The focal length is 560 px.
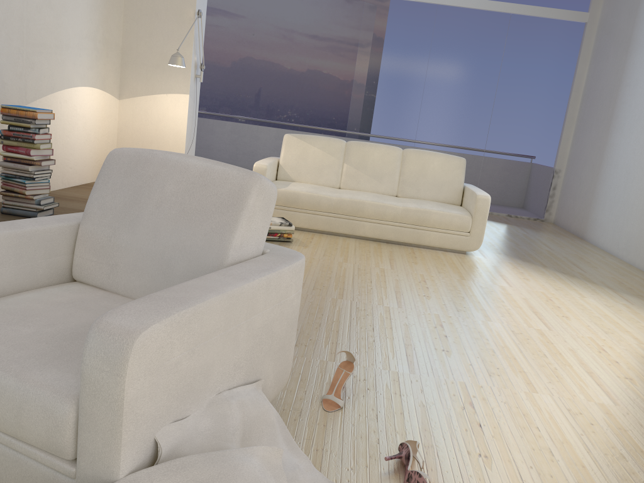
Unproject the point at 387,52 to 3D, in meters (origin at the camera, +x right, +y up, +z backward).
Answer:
(0.92, 2.63, -7.77)

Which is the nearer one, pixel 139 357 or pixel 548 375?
pixel 139 357

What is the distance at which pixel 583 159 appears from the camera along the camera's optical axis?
287 inches

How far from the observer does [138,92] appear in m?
5.56

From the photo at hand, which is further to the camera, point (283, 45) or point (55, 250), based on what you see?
point (283, 45)

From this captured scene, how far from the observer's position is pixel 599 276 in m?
4.94

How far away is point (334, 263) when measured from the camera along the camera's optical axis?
4.16 m

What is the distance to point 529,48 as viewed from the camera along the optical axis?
7.63m

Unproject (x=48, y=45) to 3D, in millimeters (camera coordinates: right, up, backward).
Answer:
(-2087, 1496, -4259)

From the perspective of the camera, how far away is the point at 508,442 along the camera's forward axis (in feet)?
6.56

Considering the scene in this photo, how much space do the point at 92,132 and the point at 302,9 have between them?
30.3 feet

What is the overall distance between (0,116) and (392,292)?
2.92 metres

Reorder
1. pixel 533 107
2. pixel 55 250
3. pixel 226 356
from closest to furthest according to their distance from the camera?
pixel 226 356 → pixel 55 250 → pixel 533 107

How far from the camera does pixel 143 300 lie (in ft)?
4.25

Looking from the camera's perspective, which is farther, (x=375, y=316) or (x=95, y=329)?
(x=375, y=316)

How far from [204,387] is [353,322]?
1.63 metres

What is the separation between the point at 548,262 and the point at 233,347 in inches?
174

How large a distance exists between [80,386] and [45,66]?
382 cm

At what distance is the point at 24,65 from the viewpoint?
3.99 meters

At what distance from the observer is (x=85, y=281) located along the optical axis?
191 cm

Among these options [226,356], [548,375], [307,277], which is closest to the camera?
[226,356]

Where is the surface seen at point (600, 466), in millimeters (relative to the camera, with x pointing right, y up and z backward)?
(961, -776, -1925)

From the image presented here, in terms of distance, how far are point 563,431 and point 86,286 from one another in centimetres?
183
